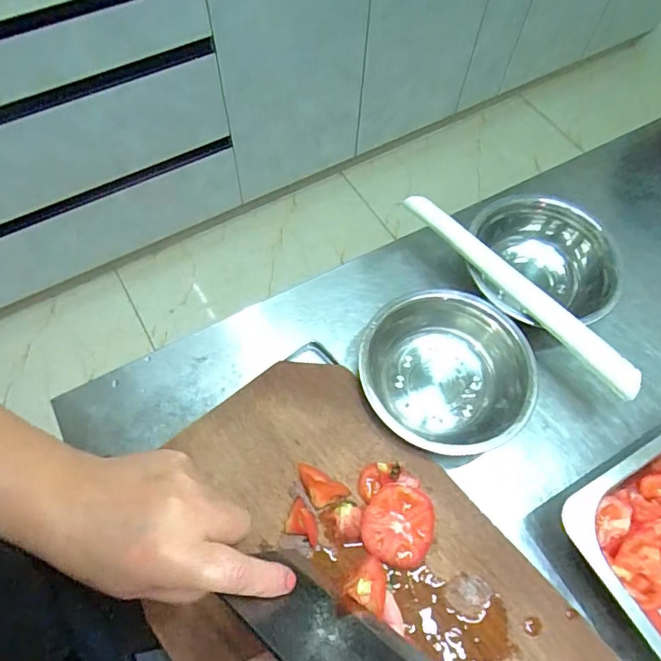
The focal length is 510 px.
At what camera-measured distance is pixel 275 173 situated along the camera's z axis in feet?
5.229

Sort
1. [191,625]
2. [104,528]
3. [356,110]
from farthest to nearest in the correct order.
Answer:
[356,110] > [191,625] > [104,528]

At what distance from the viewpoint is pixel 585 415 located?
1.805 ft

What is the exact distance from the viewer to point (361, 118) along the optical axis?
1.601 m

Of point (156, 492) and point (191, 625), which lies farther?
point (191, 625)

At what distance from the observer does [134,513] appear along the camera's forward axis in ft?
0.925

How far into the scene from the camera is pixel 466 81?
168.0 centimetres

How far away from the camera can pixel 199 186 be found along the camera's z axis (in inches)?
53.04

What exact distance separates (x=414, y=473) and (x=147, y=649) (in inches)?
10.94

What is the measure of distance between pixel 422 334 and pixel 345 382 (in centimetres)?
11.0

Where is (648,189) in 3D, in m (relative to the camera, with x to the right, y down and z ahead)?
(0.432, -0.192, 0.698)

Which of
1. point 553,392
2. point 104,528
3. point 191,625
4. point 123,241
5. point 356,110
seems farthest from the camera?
point 356,110

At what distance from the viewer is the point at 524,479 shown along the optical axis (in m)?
0.517

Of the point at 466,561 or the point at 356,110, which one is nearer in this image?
the point at 466,561

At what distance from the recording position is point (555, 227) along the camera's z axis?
570 mm

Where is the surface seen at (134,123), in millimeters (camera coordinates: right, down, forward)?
(-428, -454, 1108)

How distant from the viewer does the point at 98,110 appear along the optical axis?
104.1 cm

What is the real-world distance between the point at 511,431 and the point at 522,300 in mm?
147

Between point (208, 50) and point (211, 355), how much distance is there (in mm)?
889

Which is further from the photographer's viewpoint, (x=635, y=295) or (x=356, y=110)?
(x=356, y=110)

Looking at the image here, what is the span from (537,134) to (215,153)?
1.202 m

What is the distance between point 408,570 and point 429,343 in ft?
0.790

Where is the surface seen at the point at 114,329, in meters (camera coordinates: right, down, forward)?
(-0.638, -0.003, 1.495)
